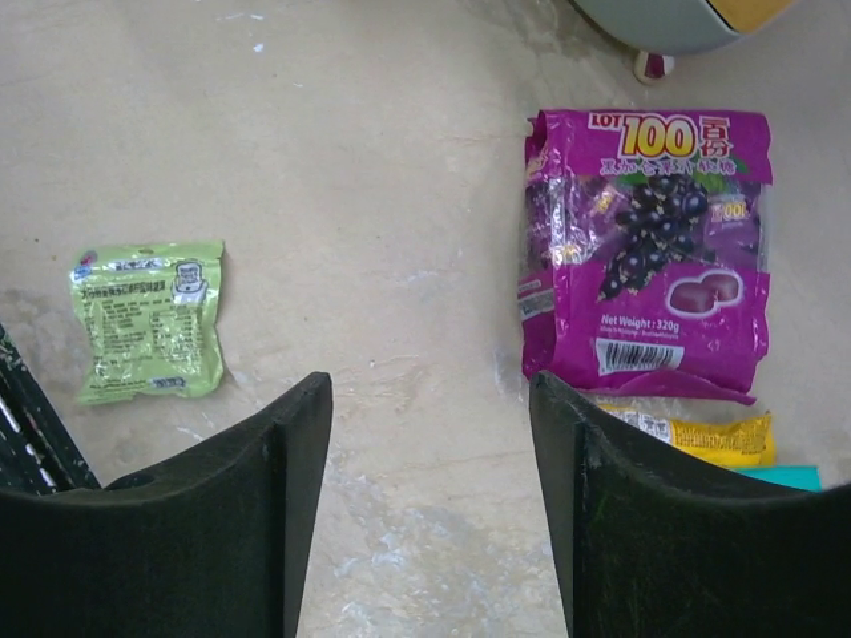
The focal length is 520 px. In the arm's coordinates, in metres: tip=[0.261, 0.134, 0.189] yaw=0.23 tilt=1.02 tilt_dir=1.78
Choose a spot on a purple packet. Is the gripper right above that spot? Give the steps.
Purple packet: pixel (642, 295)
Spot straight below the gripper: (424, 387)
Error right in the image ≈ 0.119 m
Error up in the image ≈ 0.049 m
Image right, in the arm's axes = (cos(yaw), sin(yaw)) = (cos(0.23), sin(0.23)) = (0.974, 0.228)
Image up, in the arm's axes = (-sin(yaw), cos(yaw)) = (-0.228, 0.974)
Move = error right * image right + error up * image up = 0.119 * (0.974, 0.228) + 0.049 * (-0.228, 0.974) = (0.105, 0.075) m
New position = tip + move = (0.261, 0.134) + (0.105, 0.075) = (0.366, 0.209) m
Length of the move = sqrt(0.105^2 + 0.075^2) = 0.129 m
Lined up (within 0.02 m)? 0.129 >= 0.02, so no
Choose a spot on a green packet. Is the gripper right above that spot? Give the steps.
Green packet: pixel (146, 299)
Spot straight below the gripper: (424, 387)
Error right in the image ≈ -0.168 m
Error up in the image ≈ 0.053 m
Image right, in the arm's axes = (cos(yaw), sin(yaw)) = (cos(0.23), sin(0.23)) = (0.974, 0.228)
Image up, in the arm's axes = (-sin(yaw), cos(yaw)) = (-0.228, 0.974)
Move = error right * image right + error up * image up = -0.168 * (0.974, 0.228) + 0.053 * (-0.228, 0.974) = (-0.176, 0.013) m
New position = tip + move = (0.261, 0.134) + (-0.176, 0.013) = (0.085, 0.147) m
Length of the move = sqrt((-0.176)^2 + 0.013^2) = 0.176 m
Lined up (within 0.02 m)? 0.176 >= 0.02, so no
